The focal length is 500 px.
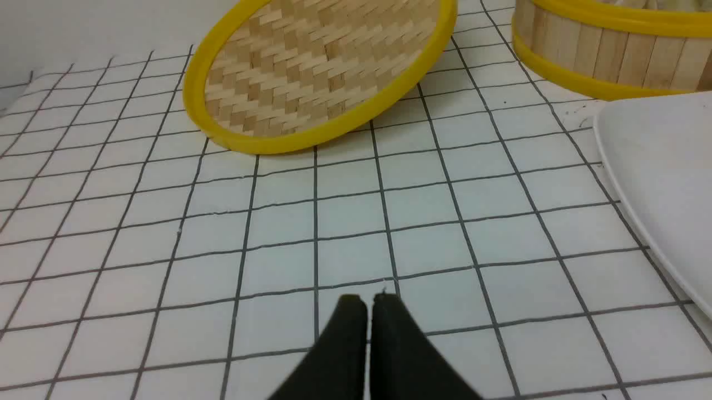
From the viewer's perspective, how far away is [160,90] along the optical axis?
0.51 metres

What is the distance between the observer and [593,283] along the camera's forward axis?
27.8cm

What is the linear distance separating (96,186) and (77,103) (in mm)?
159

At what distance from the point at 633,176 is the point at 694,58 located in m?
0.11

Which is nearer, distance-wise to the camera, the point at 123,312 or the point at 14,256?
the point at 123,312

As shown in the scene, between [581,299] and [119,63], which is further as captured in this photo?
[119,63]

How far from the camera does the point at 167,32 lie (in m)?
0.57

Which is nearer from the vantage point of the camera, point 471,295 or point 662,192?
point 471,295

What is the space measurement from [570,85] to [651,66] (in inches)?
2.44

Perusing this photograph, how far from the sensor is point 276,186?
374 millimetres

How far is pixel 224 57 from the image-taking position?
50.6 centimetres

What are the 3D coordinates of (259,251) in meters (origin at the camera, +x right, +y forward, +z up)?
(-0.064, 0.326, -0.030)

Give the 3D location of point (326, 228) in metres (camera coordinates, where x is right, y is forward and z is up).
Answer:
(-0.021, 0.335, -0.015)

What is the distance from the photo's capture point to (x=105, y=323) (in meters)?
0.30

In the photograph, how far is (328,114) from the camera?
40.2 cm

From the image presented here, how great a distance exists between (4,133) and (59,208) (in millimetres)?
160

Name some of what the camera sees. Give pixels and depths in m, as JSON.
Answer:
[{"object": "plate", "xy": [662, 183], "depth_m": 0.320}]

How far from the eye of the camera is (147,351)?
11.00 inches
